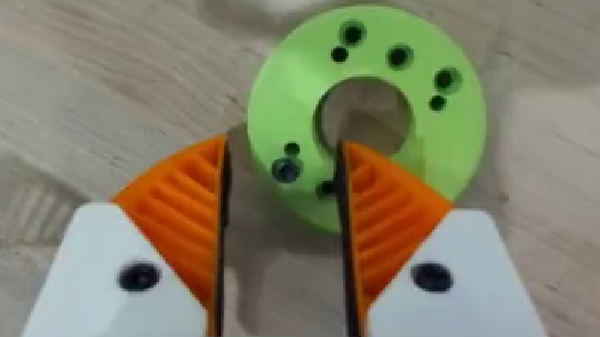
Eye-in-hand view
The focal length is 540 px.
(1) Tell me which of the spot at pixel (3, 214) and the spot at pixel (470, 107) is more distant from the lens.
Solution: the spot at pixel (3, 214)
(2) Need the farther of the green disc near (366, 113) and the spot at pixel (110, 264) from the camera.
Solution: the green disc near (366, 113)
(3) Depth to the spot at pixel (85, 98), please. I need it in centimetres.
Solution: about 23.3 centimeters
